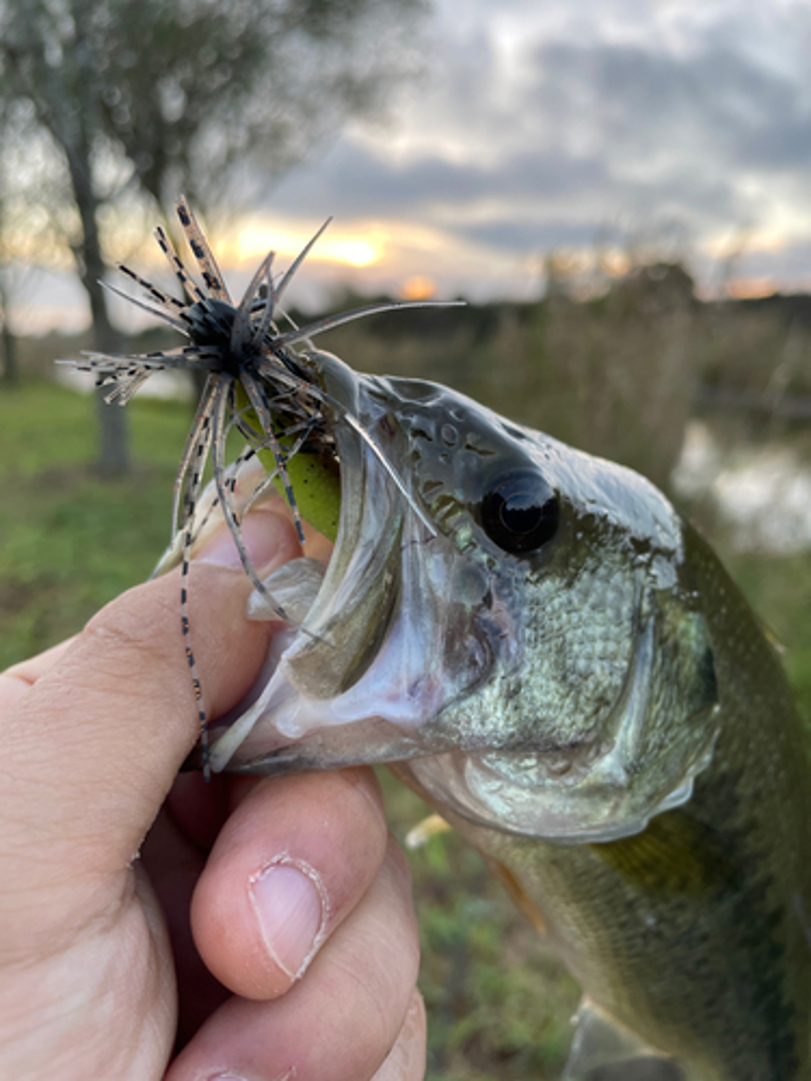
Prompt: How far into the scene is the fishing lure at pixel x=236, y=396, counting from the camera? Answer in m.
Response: 0.10 metres

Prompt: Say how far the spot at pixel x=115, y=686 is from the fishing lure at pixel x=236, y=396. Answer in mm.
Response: 38 millimetres

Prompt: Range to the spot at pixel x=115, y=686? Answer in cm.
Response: 11 centimetres

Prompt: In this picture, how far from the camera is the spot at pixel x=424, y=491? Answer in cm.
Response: 12 centimetres

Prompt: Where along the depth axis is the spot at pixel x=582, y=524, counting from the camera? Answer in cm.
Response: 13 centimetres

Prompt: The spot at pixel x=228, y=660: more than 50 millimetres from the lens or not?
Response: yes

